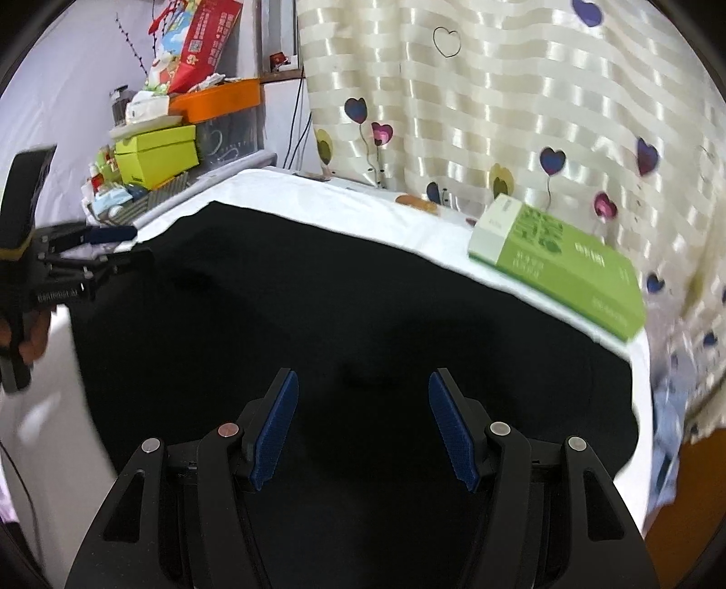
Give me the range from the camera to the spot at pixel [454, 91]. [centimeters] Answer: About 30.9 centimeters.
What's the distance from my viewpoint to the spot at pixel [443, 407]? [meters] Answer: I'd estimate 0.095 meters.
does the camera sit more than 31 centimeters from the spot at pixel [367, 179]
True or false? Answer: true
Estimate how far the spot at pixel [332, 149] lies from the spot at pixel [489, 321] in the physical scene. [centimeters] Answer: About 38.5 centimeters apart.
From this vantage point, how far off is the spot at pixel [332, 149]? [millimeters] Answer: 430 millimeters, roughly.
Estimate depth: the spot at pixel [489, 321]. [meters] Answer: Approximately 0.223 meters.
